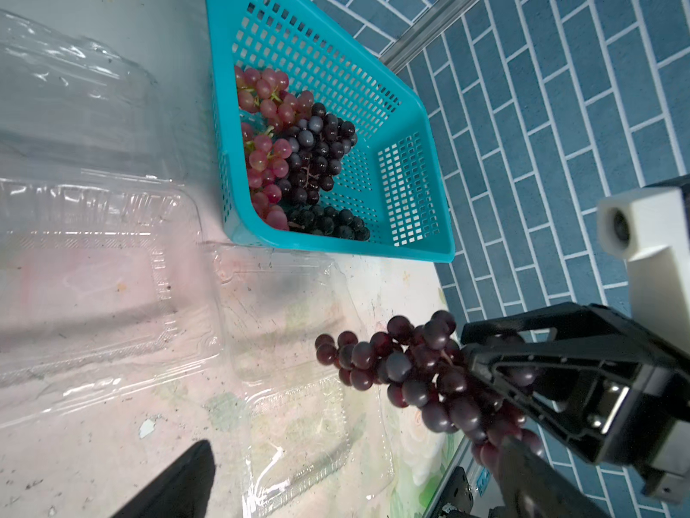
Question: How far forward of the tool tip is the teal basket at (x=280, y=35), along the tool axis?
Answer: 338 mm.

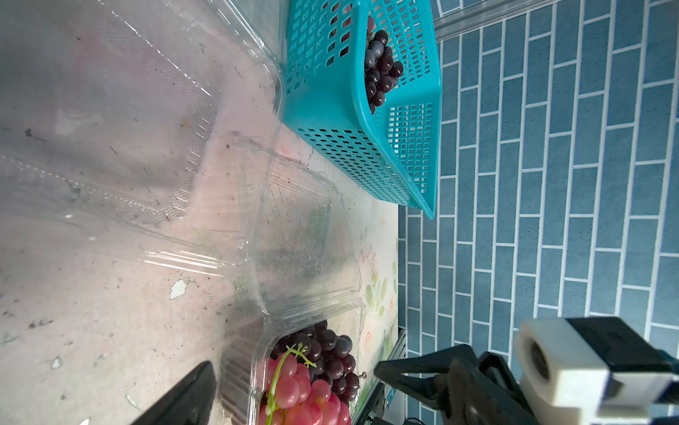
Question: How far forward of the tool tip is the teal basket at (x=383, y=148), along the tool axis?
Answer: 133 mm.

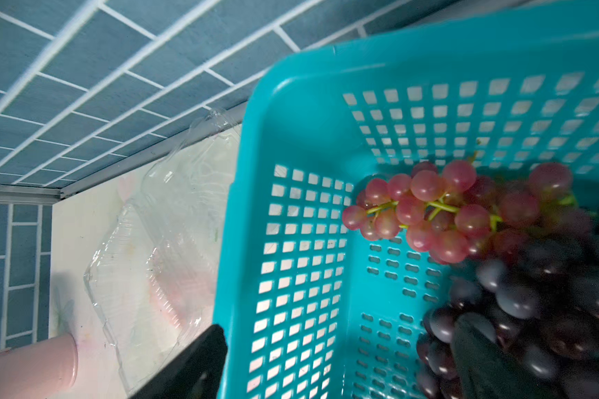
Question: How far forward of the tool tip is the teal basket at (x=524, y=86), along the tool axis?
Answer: 45 mm.

